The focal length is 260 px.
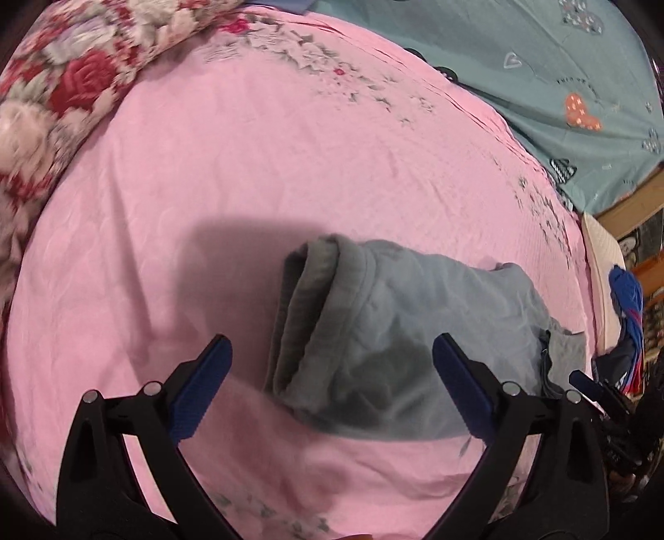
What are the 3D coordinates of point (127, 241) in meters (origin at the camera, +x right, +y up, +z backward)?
(-0.134, 0.016, -0.131)

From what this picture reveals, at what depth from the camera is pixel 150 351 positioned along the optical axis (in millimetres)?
116

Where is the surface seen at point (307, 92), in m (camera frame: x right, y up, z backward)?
(-0.027, 0.199, -0.246)

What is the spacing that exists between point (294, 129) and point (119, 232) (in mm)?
175

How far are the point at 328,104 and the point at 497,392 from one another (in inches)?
11.68

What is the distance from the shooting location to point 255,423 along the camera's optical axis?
0.125m

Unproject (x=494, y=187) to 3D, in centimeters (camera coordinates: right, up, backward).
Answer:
(25.8, 12.4, -33.1)

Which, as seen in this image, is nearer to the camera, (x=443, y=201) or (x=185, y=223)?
(x=185, y=223)

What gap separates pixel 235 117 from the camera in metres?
0.197

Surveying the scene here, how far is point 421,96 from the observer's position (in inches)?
13.63

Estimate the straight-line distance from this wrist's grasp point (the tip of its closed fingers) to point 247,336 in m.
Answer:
0.051

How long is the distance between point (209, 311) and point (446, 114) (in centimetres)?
44.5

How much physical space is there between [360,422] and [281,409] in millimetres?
47

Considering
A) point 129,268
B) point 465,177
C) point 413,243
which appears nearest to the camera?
point 129,268

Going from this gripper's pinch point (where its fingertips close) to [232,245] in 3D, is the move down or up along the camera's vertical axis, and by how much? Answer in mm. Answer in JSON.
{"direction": "up", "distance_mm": 48}

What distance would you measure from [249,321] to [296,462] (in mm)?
94

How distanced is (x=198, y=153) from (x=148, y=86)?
138mm

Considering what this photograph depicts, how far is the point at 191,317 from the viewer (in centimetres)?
13.4

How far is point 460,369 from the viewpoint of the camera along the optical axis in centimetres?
8.3

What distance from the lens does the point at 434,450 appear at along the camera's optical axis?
154 mm

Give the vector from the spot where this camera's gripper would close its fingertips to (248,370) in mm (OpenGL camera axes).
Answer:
(-48, -26, -6)

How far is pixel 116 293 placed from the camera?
11.8 cm

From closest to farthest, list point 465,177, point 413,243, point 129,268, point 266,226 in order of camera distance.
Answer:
point 129,268 → point 266,226 → point 413,243 → point 465,177

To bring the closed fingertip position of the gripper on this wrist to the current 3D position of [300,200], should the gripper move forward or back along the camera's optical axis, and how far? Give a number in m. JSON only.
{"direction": "forward", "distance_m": 0.061}

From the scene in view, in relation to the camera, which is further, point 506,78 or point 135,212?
point 506,78

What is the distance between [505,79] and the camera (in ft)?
1.093

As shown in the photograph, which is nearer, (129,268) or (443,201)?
(129,268)
